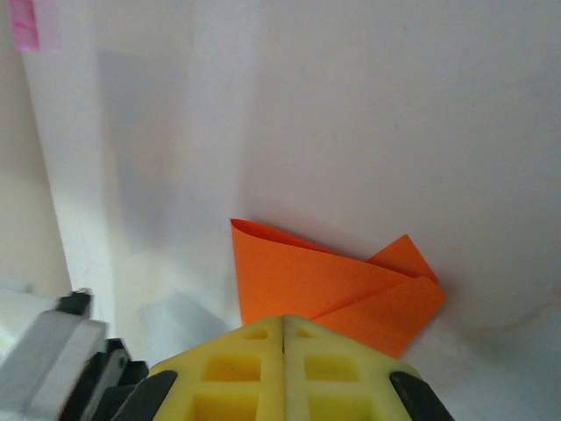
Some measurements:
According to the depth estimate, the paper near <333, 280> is 11 cm from the camera.
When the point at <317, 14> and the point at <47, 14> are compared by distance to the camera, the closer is the point at <317, 14>.
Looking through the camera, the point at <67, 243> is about 58 cm away.
